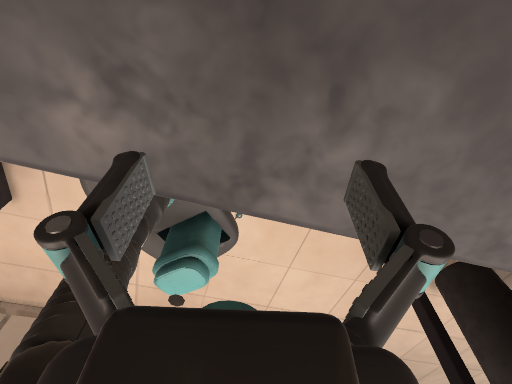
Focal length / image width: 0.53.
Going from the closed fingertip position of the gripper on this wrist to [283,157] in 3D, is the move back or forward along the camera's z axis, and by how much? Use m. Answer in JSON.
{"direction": "forward", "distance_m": 0.068}

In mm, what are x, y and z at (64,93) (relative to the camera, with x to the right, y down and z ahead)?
(-123, -63, 177)

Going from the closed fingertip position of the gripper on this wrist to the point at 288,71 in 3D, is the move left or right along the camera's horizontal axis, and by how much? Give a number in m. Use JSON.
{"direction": "right", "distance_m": 0.023}

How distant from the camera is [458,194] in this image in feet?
0.733

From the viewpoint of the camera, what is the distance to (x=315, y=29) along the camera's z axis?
0.156 meters

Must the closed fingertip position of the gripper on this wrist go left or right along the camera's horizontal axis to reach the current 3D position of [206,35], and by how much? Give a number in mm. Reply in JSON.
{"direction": "left", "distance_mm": 25}

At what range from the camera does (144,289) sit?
1.641 metres

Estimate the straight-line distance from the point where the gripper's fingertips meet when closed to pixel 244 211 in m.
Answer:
0.104

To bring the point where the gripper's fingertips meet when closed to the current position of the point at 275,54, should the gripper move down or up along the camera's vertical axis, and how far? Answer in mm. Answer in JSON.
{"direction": "up", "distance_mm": 73}

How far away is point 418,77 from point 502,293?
1.633 meters

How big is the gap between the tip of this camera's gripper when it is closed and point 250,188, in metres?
0.085

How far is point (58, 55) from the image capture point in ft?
0.539

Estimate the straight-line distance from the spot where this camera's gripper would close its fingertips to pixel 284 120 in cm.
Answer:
6.9

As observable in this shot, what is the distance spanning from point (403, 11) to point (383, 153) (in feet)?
0.288

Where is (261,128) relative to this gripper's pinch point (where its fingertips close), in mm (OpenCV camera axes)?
(7, -36, 55)

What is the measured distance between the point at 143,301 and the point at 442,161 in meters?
1.862

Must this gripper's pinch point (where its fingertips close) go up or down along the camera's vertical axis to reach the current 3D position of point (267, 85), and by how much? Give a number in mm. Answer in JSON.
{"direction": "up", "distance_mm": 59}

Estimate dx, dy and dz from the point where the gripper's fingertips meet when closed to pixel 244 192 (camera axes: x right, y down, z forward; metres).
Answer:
(-0.006, 0.008, 0.087)

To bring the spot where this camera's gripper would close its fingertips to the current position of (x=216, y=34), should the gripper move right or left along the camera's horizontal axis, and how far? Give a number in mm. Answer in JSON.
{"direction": "left", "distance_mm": 20}

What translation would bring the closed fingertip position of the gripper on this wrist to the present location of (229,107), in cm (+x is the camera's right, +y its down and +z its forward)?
(-1.5, -4.8, 4.6)
